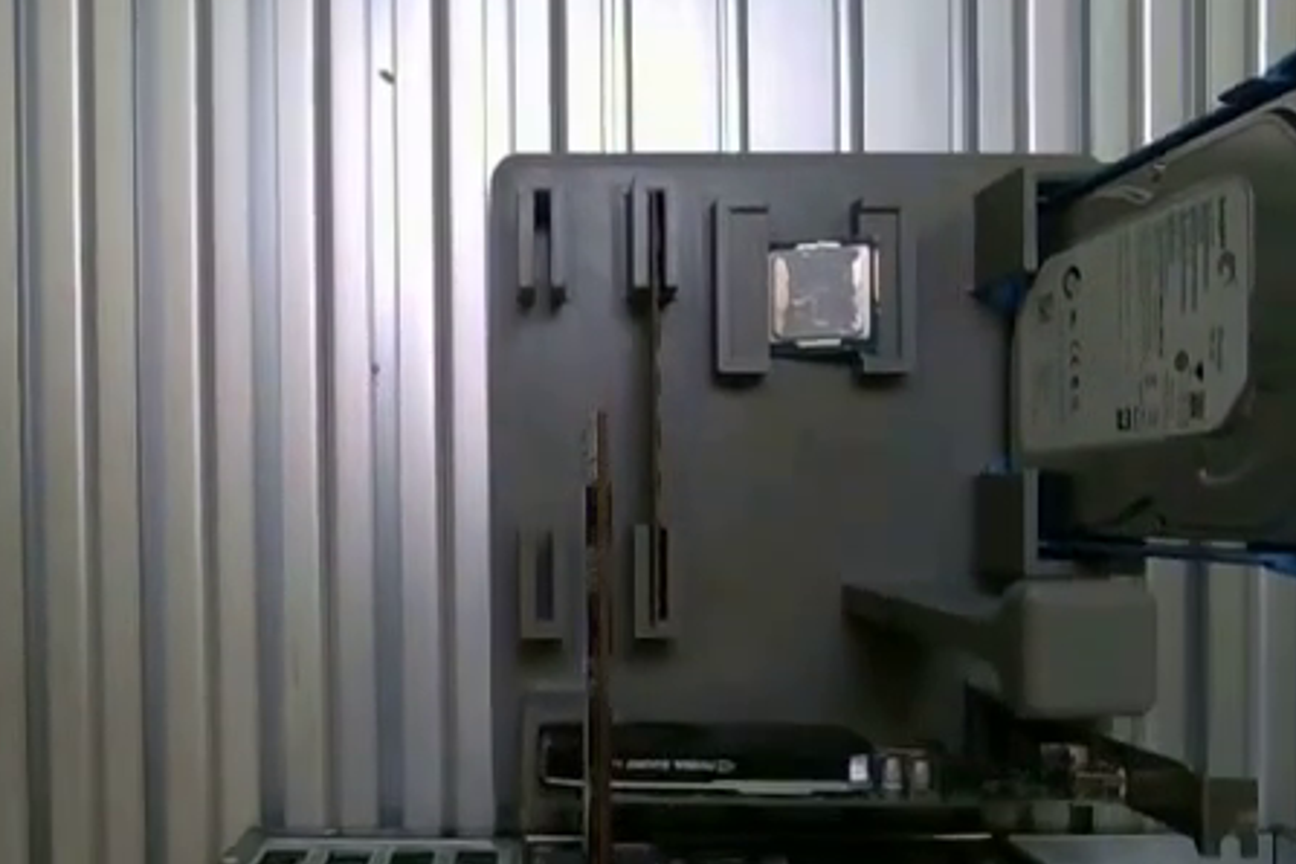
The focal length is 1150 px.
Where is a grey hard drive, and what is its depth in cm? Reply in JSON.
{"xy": [1201, 404], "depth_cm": 27.7}
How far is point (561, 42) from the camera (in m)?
0.384
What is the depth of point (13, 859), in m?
0.389
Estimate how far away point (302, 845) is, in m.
0.379
